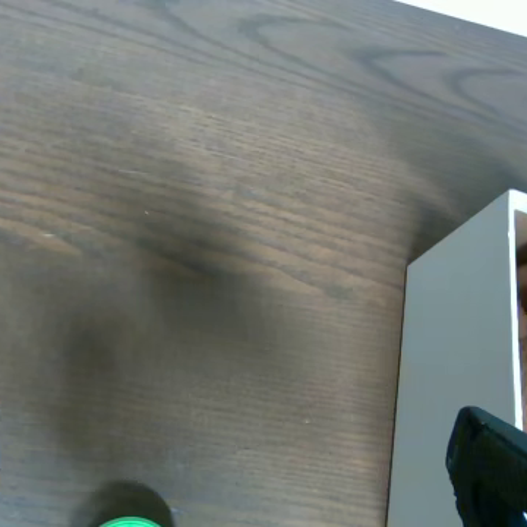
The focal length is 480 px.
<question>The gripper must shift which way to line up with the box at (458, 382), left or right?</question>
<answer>The answer is right.</answer>
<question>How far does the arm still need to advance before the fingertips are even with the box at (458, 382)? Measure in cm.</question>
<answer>Roughly 12 cm ahead of the tips.</answer>
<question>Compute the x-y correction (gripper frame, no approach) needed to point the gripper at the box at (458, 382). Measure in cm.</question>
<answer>Move 12 cm right and 9 cm down.</answer>
